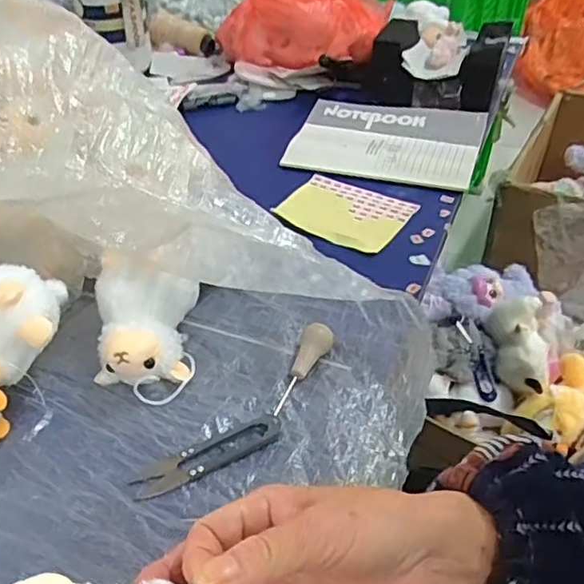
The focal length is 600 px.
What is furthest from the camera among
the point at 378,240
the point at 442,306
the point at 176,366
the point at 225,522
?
the point at 442,306

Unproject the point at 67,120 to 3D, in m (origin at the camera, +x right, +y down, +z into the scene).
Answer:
(-0.162, -0.123, 0.433)

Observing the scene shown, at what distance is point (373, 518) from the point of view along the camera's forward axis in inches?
10.07

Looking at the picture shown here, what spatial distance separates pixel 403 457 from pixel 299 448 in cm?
6.7

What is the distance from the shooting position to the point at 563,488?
29.6 centimetres

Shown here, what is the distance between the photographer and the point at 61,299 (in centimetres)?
40.7

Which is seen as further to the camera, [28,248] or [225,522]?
[28,248]

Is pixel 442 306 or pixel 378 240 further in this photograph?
pixel 442 306

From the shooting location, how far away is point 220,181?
1.657ft

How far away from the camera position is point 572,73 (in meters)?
2.153

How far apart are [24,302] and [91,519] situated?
0.142 meters

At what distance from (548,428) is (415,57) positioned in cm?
48.8

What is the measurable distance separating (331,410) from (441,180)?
0.325m

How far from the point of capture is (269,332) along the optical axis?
46.8 centimetres

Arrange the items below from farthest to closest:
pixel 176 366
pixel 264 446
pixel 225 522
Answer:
1. pixel 176 366
2. pixel 264 446
3. pixel 225 522

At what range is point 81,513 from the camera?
348mm

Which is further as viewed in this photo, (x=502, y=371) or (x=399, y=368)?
(x=502, y=371)

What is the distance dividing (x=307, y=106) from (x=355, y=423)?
498mm

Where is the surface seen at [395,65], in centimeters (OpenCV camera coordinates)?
(12.3, -27.2, 76.9)

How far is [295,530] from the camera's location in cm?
24.5

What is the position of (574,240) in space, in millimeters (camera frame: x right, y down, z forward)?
(391, -70, 883)

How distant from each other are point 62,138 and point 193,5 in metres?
0.625

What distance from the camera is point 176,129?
499mm
